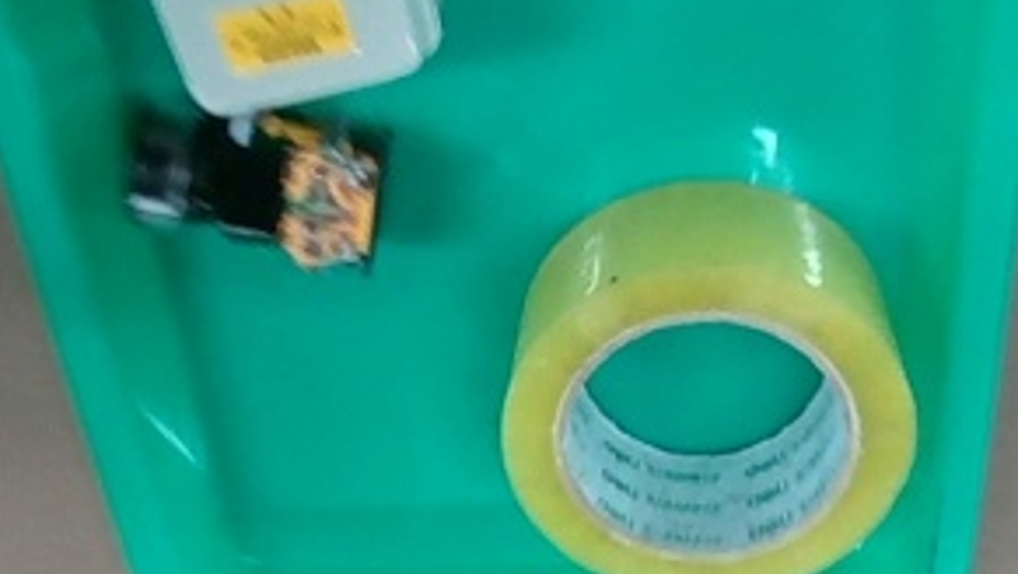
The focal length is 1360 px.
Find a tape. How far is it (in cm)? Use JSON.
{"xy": [680, 523], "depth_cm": 40.2}
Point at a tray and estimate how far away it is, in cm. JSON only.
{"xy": [292, 432], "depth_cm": 43.4}
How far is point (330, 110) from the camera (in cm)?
36.7
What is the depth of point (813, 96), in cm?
35.6
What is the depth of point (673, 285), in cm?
34.1
